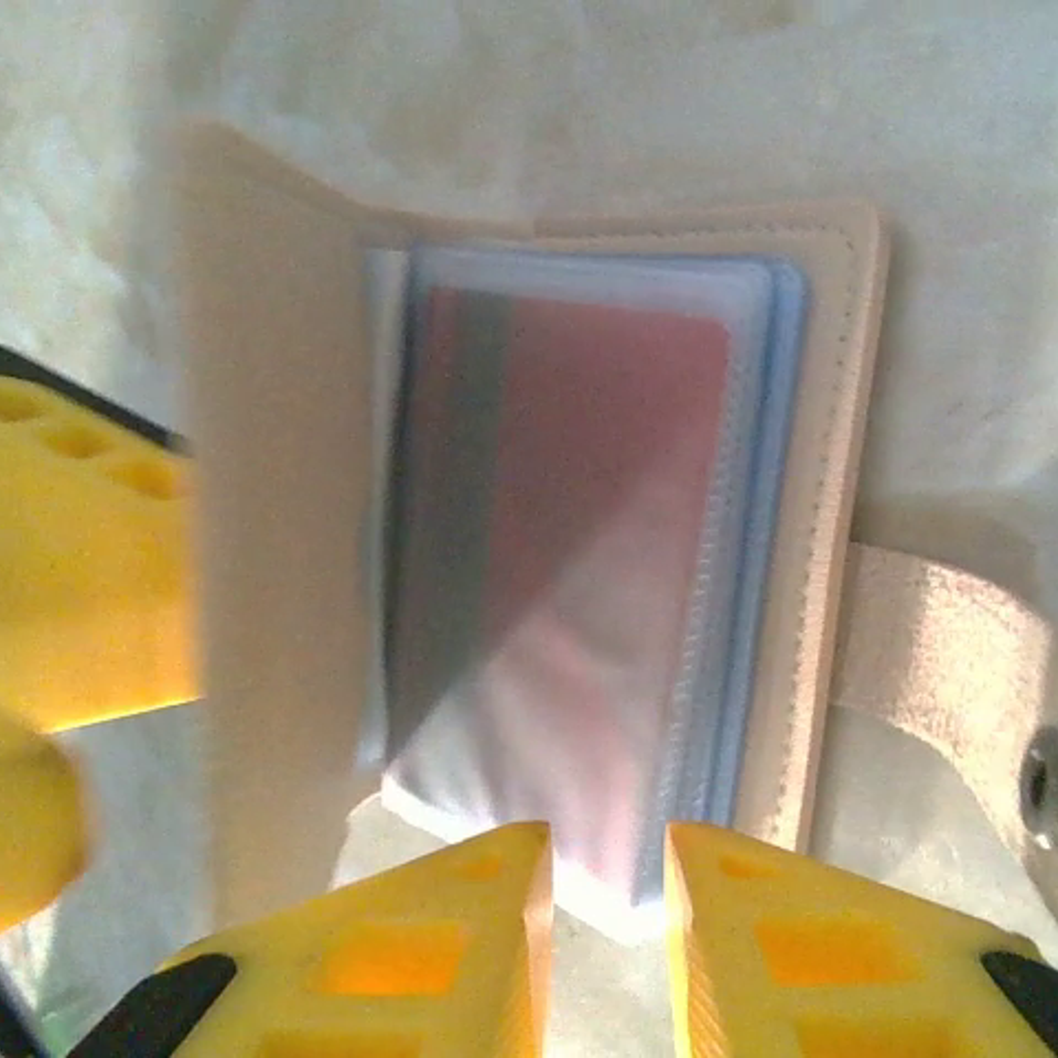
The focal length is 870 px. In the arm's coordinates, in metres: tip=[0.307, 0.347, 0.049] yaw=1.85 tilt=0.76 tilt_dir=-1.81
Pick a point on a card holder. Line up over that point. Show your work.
Card holder: at (845, 441)
Spot straight below the gripper: (777, 767)
Error right in the picture ≈ 0.009 m
Error up in the picture ≈ 0.045 m
Picture right, in the arm's axes = (cos(yaw), sin(yaw)) = (cos(1.85), sin(1.85)) = (-0.276, 0.961)
Picture up, in the arm's axes = (-sin(yaw), cos(yaw)) = (-0.961, -0.276)
Move = error right × picture right + error up × picture up = 0.009 × (-0.276, 0.961) + 0.045 × (-0.961, -0.276) = (-0.046, -0.004) m
New position = tip + move = (0.307, 0.347) + (-0.046, -0.004) = (0.261, 0.343) m
Distance to move = √((-0.046)² + (-0.004)²) = 0.046 m
Lined up before the move (within 0.02 m)? 0.046 ≥ 0.02, so no
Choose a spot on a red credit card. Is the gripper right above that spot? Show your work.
Red credit card: at (583, 419)
Spot straight below the gripper: (777, 767)
Error right in the picture ≈ -0.025 m
Error up in the picture ≈ 0.049 m
Picture right, in the arm's axes = (cos(yaw), sin(yaw)) = (cos(1.85), sin(1.85)) = (-0.276, 0.961)
Picture up, in the arm's axes = (-sin(yaw), cos(yaw)) = (-0.961, -0.276)
Move = error right × picture right + error up × picture up = -0.025 × (-0.276, 0.961) + 0.049 × (-0.961, -0.276) = (-0.040, -0.038) m
New position = tip + move = (0.307, 0.347) + (-0.040, -0.038) = (0.267, 0.309) m
Distance to move = √((-0.040)² + (-0.038)²) = 0.055 m
Lined up (within 0.02 m)? 0.055 ≥ 0.02, so no
